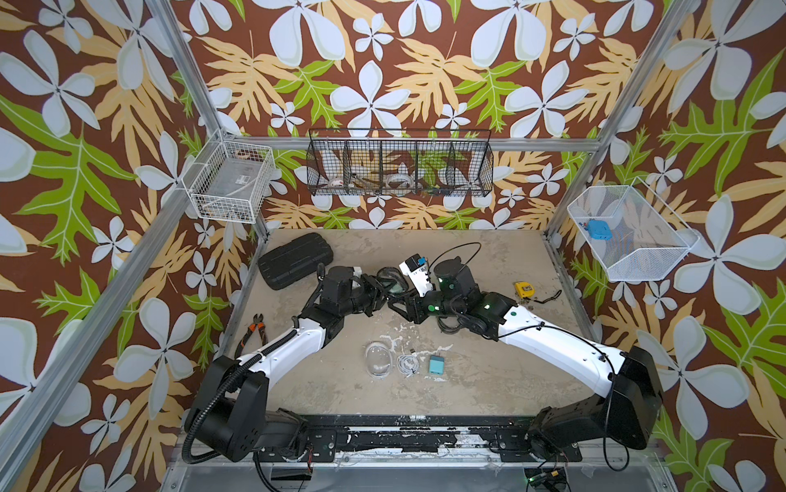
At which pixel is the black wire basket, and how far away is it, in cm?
(347, 162), 98.5 cm
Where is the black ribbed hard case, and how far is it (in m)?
(311, 251), 1.098 m
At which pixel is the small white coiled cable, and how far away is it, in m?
(409, 364), 0.891 m
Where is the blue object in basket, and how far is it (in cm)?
(597, 229), 87.2 cm
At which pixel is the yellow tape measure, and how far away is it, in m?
(525, 290), 1.031 m
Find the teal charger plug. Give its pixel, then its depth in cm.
(437, 364), 87.3 cm
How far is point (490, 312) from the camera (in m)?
0.559
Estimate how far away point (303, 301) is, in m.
1.037
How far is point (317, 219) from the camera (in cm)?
123.2
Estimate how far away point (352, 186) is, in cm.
89.2
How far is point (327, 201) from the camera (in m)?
1.161
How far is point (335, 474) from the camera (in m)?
0.726
